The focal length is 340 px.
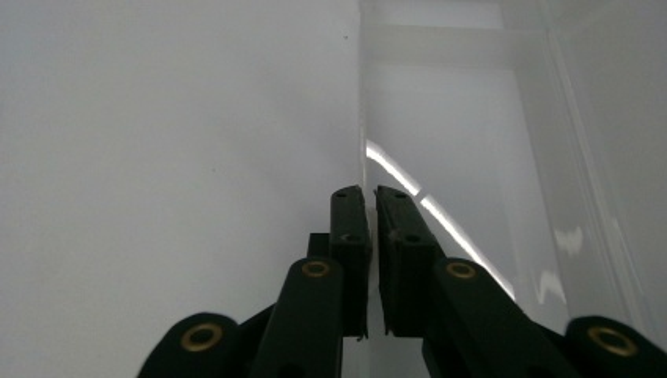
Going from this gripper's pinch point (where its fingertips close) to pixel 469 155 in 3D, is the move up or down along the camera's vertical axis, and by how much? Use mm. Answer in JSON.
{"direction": "up", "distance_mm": 20}

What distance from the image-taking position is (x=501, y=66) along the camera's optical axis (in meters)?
0.151

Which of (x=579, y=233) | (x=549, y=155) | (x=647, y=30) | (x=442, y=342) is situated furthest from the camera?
(x=647, y=30)

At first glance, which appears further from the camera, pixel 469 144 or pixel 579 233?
pixel 469 144

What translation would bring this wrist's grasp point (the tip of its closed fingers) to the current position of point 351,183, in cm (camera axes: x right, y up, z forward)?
(-0.2, 0.8, 1.5)

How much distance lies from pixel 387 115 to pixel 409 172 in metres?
0.026

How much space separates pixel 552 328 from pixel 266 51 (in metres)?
0.148

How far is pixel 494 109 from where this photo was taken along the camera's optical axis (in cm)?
14.2

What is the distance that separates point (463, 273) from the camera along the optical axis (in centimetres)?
6.7

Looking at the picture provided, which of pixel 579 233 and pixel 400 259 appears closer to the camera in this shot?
pixel 400 259

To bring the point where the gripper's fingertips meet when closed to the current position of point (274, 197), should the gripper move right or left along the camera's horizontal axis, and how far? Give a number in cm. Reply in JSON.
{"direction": "left", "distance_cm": 3.0}

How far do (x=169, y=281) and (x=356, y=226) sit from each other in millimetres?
72

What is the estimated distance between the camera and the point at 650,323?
96 millimetres

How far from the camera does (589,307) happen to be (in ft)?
0.313

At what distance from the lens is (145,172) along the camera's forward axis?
0.127 meters

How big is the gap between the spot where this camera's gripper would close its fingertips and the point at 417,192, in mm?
27

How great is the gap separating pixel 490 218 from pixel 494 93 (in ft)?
0.186

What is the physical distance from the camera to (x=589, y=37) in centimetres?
15.9

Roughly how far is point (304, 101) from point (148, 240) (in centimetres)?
7.8

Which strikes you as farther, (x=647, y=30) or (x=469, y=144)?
(x=647, y=30)

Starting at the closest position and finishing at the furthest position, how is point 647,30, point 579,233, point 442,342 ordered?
point 442,342 < point 579,233 < point 647,30

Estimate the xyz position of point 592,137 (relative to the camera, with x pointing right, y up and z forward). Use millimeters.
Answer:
(106, 21, 139)

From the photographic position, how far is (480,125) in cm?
13.9

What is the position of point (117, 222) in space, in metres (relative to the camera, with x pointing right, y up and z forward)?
(-0.076, -0.012, 0.120)

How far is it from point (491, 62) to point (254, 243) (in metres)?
0.128

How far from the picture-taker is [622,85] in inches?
5.87

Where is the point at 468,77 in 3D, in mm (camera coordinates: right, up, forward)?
(59, 48, 148)
